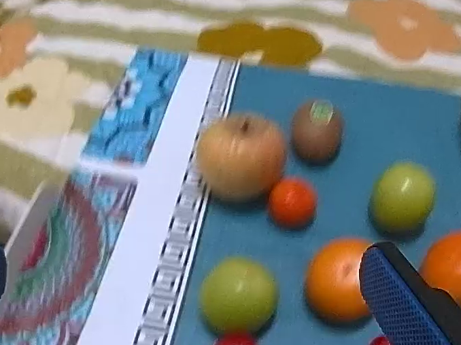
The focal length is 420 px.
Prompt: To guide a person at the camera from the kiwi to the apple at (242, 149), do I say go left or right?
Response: Left.

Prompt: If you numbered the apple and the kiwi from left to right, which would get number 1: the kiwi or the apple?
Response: The apple.

